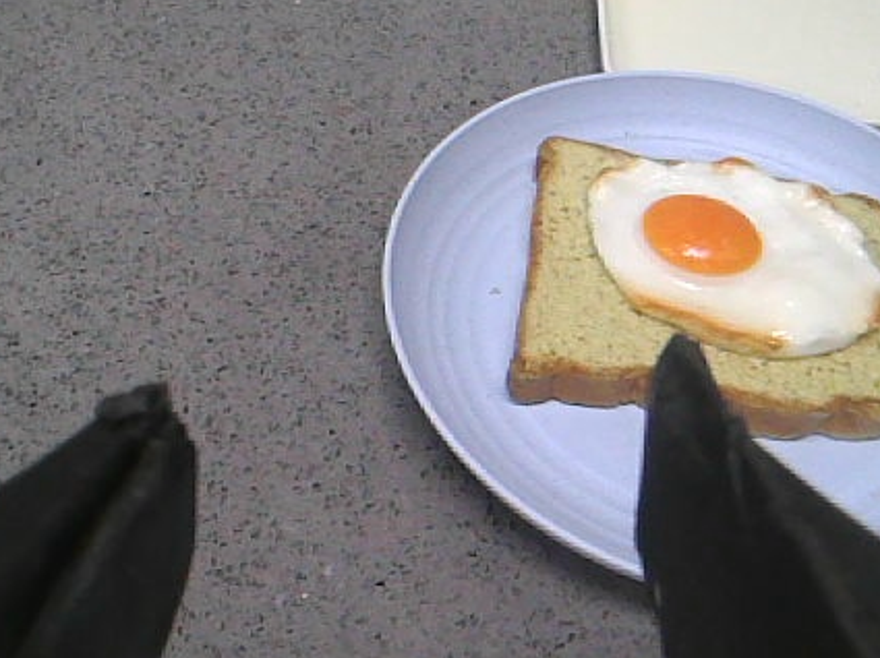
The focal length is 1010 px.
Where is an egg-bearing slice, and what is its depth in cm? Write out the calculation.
Location: (742, 255)
Opposite edges: (599, 258), (868, 258)
Size in pixels = 868 - 599 = 269 px
Physical size ≈ 9.1 cm
Distance from the camera = focal length · physical size / size in pixels = 1010 · 9.1 / 269 = 34.2 cm
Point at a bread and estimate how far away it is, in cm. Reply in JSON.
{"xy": [587, 348], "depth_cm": 32.6}
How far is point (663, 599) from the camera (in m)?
0.107
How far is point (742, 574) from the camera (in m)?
0.090
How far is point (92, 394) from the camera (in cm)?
33.5
